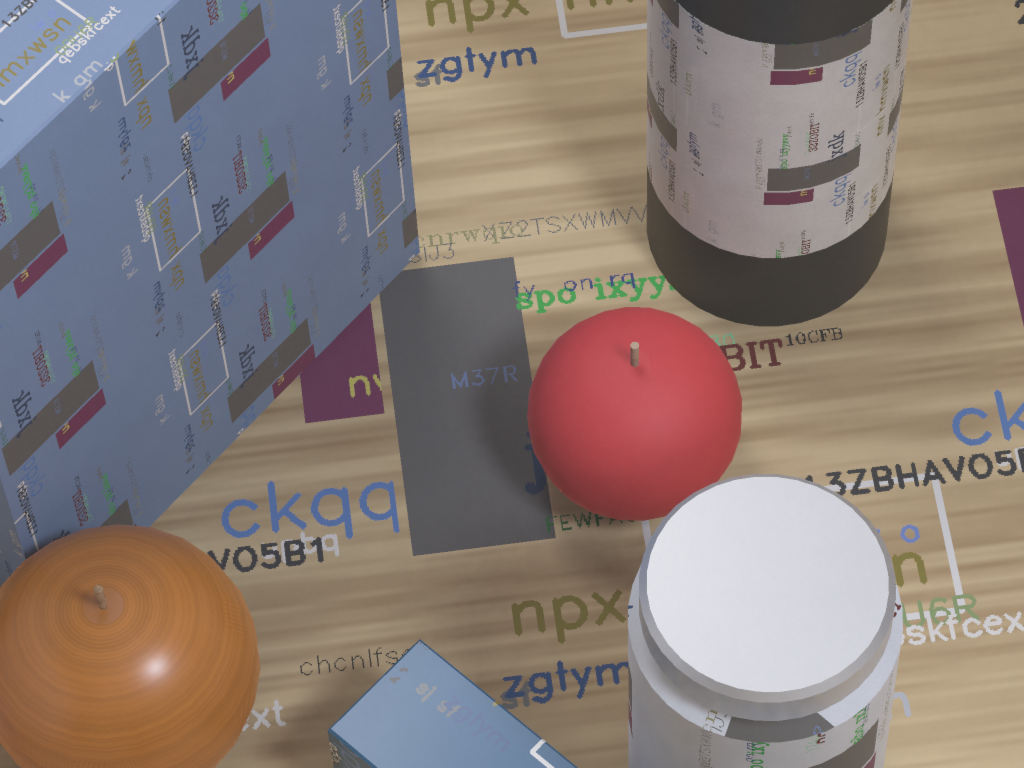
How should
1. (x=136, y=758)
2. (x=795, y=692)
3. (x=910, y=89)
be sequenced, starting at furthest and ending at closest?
(x=910, y=89) → (x=136, y=758) → (x=795, y=692)

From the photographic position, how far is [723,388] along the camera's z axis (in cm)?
107.5

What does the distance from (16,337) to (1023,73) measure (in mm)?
375

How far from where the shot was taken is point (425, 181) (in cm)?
117.2

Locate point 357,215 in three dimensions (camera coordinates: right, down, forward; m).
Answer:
(-0.046, -0.051, 1.104)

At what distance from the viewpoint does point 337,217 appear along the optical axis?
1.093 metres

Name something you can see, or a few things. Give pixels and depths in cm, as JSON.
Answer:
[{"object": "jar", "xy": [763, 632], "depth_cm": 93.9}]

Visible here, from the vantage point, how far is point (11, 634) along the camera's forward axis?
40.19 inches

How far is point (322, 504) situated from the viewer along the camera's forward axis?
111.4 centimetres

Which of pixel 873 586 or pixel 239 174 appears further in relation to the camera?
pixel 239 174

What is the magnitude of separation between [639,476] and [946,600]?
10.3cm

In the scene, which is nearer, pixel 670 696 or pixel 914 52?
pixel 670 696

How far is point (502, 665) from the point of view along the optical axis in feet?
3.558

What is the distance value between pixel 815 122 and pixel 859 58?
0.027 meters

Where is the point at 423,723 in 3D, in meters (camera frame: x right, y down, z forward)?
(-0.025, 0.095, 1.028)

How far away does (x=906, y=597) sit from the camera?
42.99 inches

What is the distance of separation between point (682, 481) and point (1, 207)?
24.0 cm

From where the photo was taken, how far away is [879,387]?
1.129 meters
